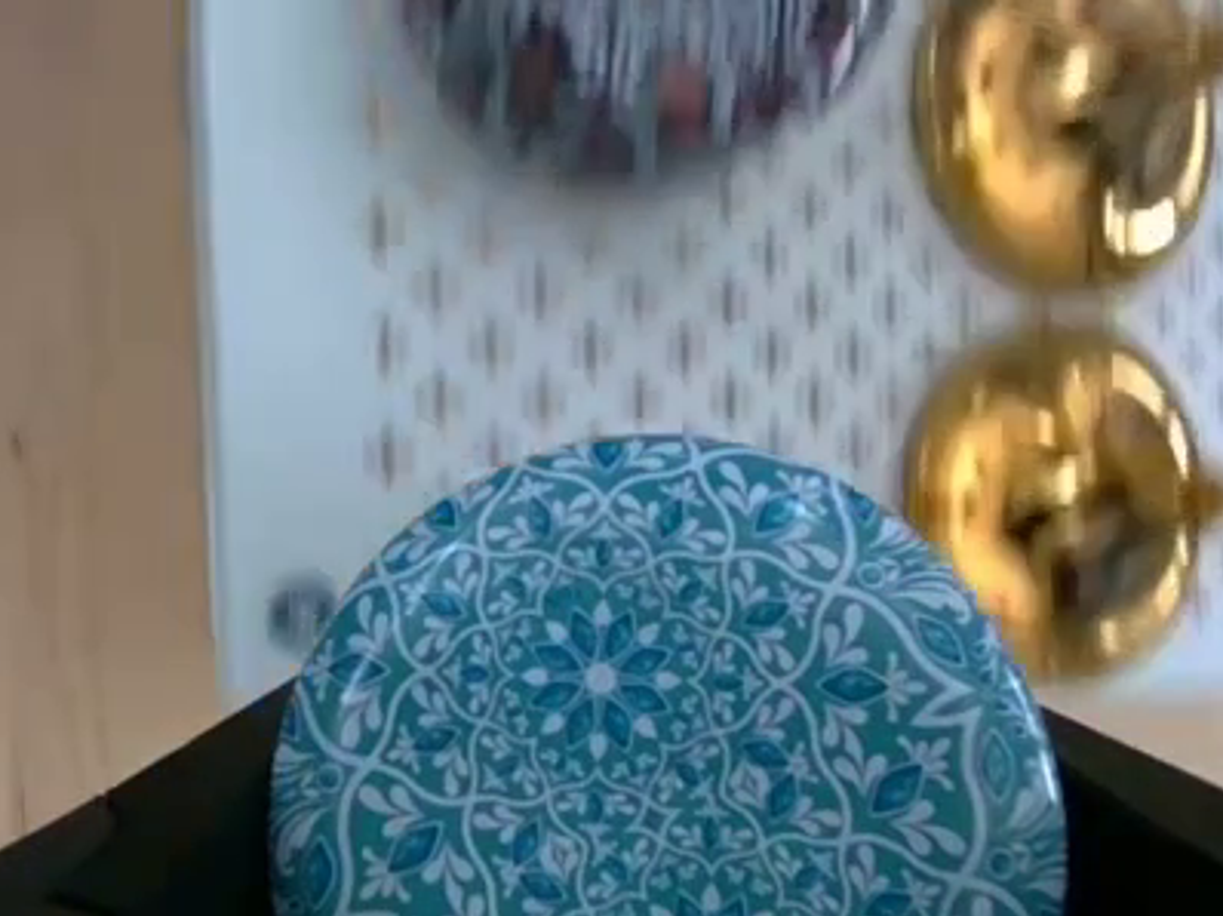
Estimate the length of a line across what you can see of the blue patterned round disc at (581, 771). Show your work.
Real size ≈ 5.8 cm
Edge pixels: (274, 773), (1051, 768)
Size in the image = √((1051 − 274)² + (773 − 768)²) = 777 px
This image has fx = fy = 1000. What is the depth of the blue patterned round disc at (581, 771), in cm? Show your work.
Depth = focal length × real size ÷ size in the image = 1000 × 5.8 ÷ 777 = 7.5 cm
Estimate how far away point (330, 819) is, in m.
0.07
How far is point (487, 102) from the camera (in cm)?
12.3
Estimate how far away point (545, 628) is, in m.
0.08
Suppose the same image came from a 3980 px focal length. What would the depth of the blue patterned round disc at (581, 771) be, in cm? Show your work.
Depth = focal length × real size ÷ size in the image = 3980 × 5.8 ÷ 777 = 29.7 cm
